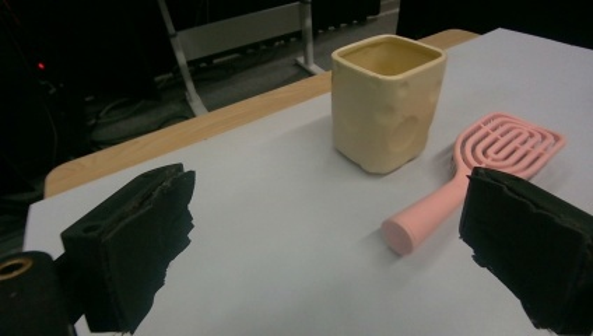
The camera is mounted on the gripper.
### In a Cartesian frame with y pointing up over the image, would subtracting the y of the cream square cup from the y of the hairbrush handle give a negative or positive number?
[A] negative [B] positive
[A]

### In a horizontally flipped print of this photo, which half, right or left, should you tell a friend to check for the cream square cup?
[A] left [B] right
[A]

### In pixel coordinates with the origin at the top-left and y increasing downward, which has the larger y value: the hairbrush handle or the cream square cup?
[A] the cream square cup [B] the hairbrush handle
[B]

